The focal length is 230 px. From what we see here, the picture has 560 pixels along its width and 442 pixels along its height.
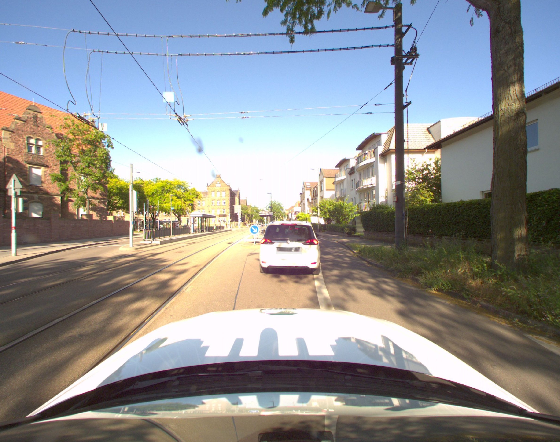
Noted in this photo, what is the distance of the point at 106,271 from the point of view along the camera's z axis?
7.61 metres

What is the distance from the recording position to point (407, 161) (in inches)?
349

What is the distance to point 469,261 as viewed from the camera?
17.5 feet

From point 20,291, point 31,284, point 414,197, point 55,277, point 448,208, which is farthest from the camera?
point 414,197

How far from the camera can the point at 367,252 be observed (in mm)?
10322

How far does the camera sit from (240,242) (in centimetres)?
1835

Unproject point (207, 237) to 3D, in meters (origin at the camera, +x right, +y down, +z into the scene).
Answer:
(-8.58, 1.92, 26.45)

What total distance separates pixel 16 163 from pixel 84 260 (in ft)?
106

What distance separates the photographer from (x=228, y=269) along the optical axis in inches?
298

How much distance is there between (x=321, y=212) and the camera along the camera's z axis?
3501 centimetres

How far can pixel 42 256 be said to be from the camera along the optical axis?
12019mm

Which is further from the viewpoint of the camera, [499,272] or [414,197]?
[414,197]

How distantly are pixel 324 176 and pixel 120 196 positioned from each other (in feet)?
155

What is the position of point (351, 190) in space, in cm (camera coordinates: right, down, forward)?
(1079, -448, 3442)

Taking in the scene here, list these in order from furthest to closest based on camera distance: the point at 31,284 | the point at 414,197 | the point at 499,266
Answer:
1. the point at 414,197
2. the point at 31,284
3. the point at 499,266

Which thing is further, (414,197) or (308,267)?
(414,197)

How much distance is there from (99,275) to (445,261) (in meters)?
9.89

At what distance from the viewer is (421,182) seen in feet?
62.9

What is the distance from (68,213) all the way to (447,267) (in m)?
45.4

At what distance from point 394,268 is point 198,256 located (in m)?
8.36

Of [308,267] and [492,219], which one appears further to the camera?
[308,267]

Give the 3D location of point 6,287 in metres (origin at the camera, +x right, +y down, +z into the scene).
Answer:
(-7.35, 1.76, 5.93)

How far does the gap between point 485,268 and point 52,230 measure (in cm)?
2855
